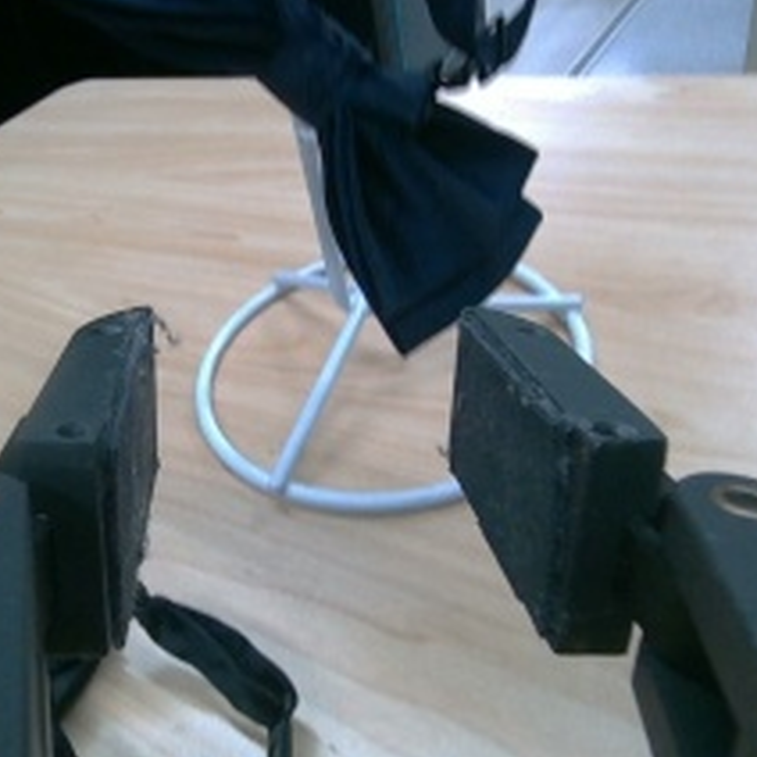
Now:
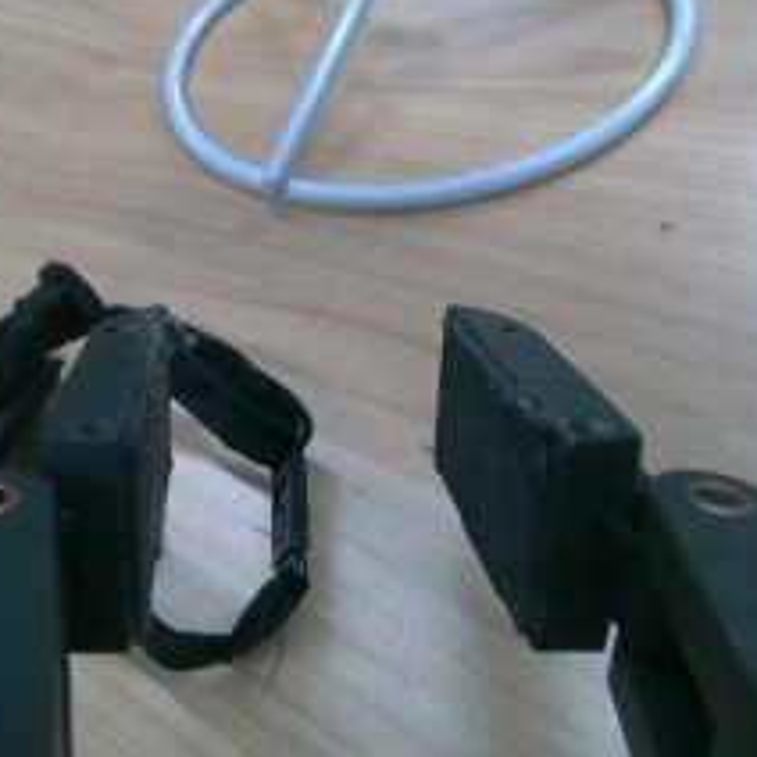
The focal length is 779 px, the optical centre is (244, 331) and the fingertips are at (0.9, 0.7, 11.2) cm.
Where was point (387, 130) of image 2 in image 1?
[365, 441]
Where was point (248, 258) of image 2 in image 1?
[255, 547]
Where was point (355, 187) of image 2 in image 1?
[338, 490]
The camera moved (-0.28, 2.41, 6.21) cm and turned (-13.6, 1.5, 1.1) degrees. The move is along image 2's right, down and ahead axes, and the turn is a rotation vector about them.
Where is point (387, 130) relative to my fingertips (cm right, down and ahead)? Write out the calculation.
Match in image 1: (365, 441)
Lens distortion: small
With the camera's turn undone = (365, 441) rotated by (13.6, -1.5, -1.1) degrees = (344, 253)
Parallax in y = 253 - 130 = 123 px
Pixels from centre = 253 - 331 = -78 px
Depth = (focal length * move down - pixels from centre * move ahead) / parallax = (779 * 2.41 - (-78) * 6.21) / 123 = (1877.39 - (-484.38)) / 123 = 2361.77 / 123 = 19.2 cm
Right of the camera = (x - centre x) * depth / focal length = (387 - 244) * 19.2 / 779 = 3.5 cm
Down from the camera = (y - centre y) * depth / focal length = (130 - 331) * 19.2 / 779 = -5.0 cm
From the fingertips = (right, down, depth) - fingertips = (3.5, -5.0, 19.2) - (0.9, 0.7, 11.2) = (2.6, -5.7, 8.0) cm
Between the fingers? no
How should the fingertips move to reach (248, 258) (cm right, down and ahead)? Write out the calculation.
Match in image 1: (255, 547)
Lens distortion: small
With the camera's turn undone = (255, 547) rotated by (13.6, -1.5, -1.1) degrees = (237, 357)
Parallax in y = 357 - 258 = 99 px
Pixels from centre = 357 - 331 = 26 px
Depth = (focal length * move down - pixels from centre * move ahead) / parallax = (779 * 2.41 - 26 * 6.21) / 99 = (1877.39 - 161.46) / 99 = 1715.93 / 99 = 17.3 cm
Right of the camera = (x - centre x) * depth / focal length = (248 - 244) * 17.3 / 779 = 0.1 cm
Down from the camera = (y - centre y) * depth / focal length = (258 - 331) * 17.3 / 779 = -1.6 cm
From the fingertips = (right, down, depth) - fingertips = (0.1, -1.6, 17.3) - (0.9, 0.7, 11.2) = (-0.8, -2.3, 6.1) cm
Between the fingers? no
